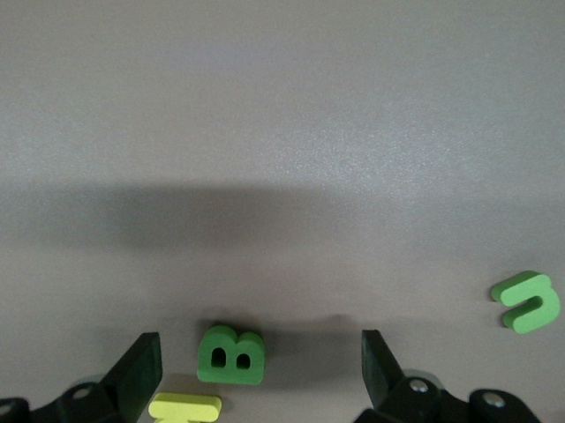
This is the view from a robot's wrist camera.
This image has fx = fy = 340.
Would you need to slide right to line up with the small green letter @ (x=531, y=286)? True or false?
true

